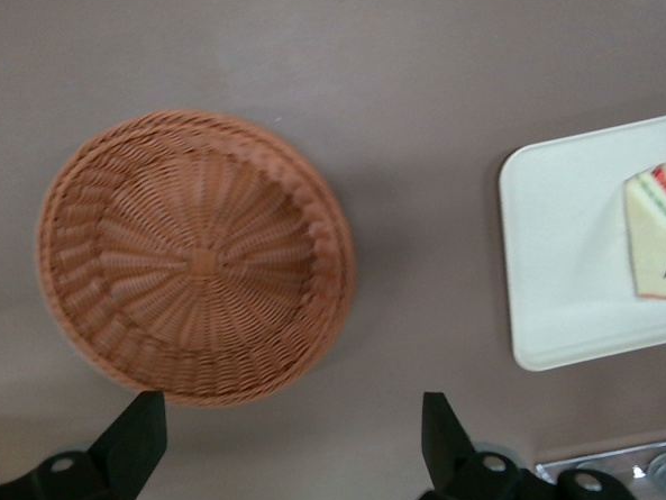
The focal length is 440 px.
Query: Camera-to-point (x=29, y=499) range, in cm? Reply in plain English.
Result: Seen from the camera, point (x=29, y=499) lies at a depth of 9.4 centimeters.
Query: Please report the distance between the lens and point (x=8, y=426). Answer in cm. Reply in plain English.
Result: The range from the camera to point (x=8, y=426) is 50.1 centimeters.
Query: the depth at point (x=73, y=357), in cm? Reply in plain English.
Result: The range from the camera to point (x=73, y=357) is 48.2 centimeters.
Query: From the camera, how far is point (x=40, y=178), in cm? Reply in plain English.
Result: The z-distance from the camera to point (x=40, y=178) is 42.5 centimeters.
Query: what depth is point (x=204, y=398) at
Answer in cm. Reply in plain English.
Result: Relative to the camera, point (x=204, y=398) sits at a depth of 44.7 centimeters.
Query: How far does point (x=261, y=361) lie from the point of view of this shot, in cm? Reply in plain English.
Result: Point (x=261, y=361) lies at roughly 46.5 centimeters from the camera.
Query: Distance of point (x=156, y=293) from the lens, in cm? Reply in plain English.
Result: The photo places point (x=156, y=293) at a depth of 45.5 centimeters.
